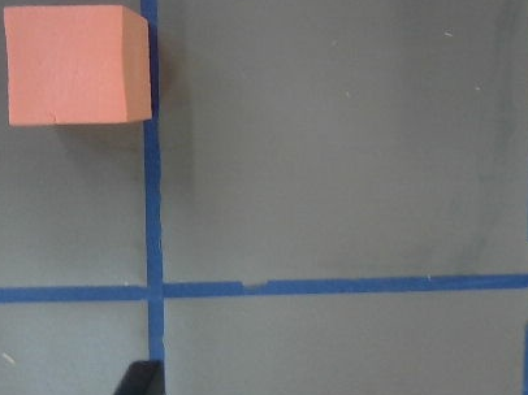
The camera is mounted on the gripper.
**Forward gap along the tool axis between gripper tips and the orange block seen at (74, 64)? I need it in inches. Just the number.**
6.1

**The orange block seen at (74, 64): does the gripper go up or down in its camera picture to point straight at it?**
up

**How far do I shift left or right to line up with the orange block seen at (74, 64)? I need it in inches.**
left: 5.0

